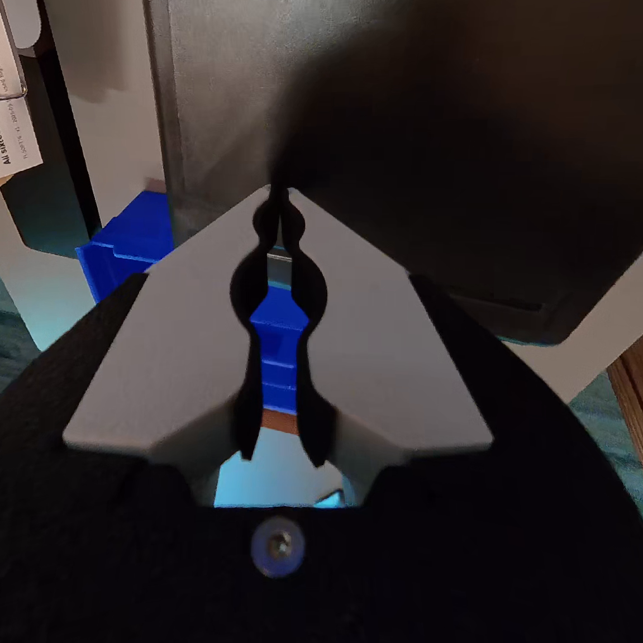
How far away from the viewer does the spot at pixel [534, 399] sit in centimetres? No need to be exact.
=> 8 centimetres.
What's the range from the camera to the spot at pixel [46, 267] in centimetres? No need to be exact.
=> 55 centimetres.
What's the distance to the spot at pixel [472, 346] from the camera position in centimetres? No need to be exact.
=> 9 centimetres.
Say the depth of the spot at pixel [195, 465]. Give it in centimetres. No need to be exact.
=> 7 centimetres.
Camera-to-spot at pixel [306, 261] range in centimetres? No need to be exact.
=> 10 centimetres.
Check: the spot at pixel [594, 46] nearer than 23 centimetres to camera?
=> Yes.
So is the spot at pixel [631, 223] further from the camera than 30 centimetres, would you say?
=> No.
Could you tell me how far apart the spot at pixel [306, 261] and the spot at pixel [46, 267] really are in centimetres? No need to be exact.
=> 58 centimetres.
